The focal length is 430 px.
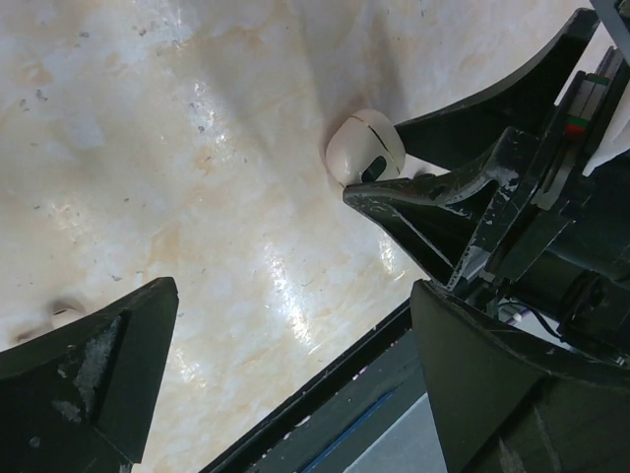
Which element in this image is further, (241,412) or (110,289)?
(241,412)

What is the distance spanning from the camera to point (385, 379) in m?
0.41

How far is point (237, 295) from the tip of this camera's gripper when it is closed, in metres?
0.12

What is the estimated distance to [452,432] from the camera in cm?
11.2

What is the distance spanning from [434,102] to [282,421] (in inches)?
10.53

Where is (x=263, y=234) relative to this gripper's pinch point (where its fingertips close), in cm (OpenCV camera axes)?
(-2.2, -2.1, 10.0)

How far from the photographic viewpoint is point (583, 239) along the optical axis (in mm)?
178

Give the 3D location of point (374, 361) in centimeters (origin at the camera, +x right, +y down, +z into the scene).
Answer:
(5.3, 11.2, 38.7)

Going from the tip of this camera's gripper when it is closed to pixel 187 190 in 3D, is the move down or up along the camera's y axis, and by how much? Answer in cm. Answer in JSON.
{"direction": "up", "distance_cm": 4.2}

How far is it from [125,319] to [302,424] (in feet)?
0.96

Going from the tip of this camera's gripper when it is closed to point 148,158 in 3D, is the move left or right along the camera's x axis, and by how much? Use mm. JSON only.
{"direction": "left", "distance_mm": 67}

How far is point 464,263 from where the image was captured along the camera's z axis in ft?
0.66

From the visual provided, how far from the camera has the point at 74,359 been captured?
80 millimetres

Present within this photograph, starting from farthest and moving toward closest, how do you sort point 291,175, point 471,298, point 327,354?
point 471,298, point 327,354, point 291,175

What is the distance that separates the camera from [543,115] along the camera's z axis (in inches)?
8.02

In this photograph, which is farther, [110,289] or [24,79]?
[110,289]

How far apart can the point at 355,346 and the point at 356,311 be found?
3.9 centimetres

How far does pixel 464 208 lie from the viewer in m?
0.18

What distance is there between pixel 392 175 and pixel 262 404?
0.627 ft

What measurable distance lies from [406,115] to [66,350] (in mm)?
249

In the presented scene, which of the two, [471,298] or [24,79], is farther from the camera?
[471,298]

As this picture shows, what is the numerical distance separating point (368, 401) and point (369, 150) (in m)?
0.27

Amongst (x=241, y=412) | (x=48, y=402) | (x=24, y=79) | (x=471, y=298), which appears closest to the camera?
(x=48, y=402)

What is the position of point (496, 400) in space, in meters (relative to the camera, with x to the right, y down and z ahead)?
(0.037, 0.033, 0.088)

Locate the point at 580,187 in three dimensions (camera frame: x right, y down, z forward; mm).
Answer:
(93, -17, 154)

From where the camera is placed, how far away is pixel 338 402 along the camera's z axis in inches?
14.90

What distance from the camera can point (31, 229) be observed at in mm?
170
